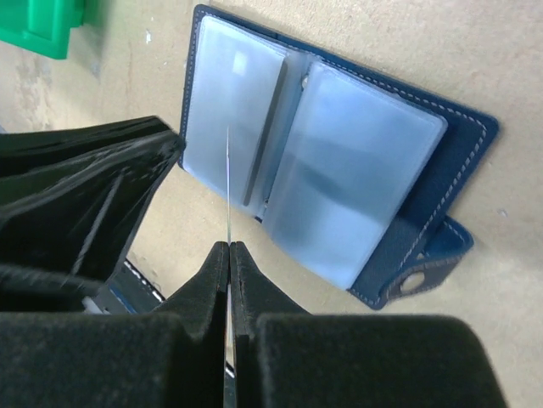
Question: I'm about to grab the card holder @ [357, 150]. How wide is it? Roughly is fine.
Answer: Somewhere near 99 mm.

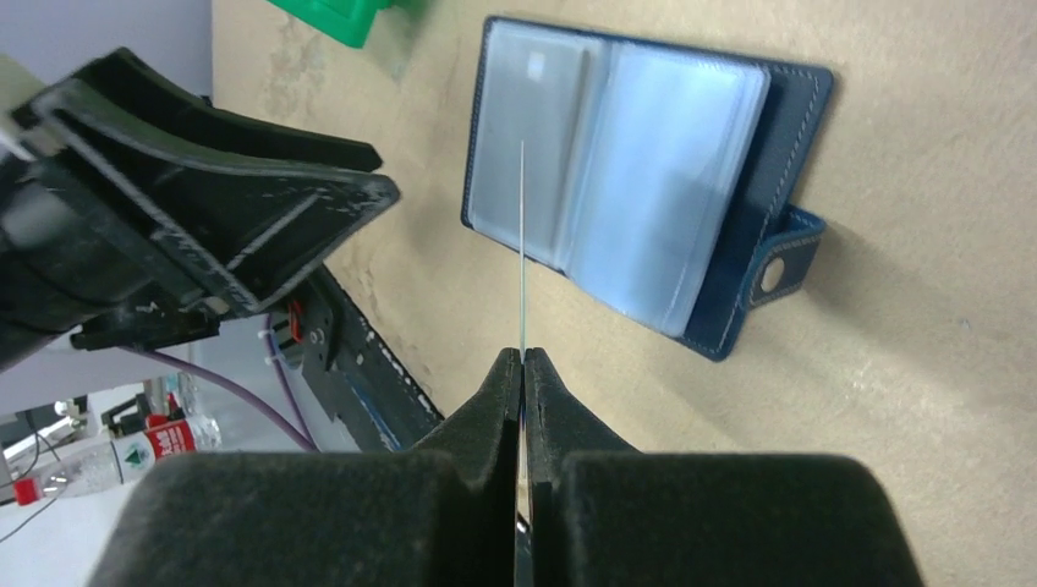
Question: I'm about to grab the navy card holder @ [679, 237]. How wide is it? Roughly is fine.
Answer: Somewhere near 99 mm.

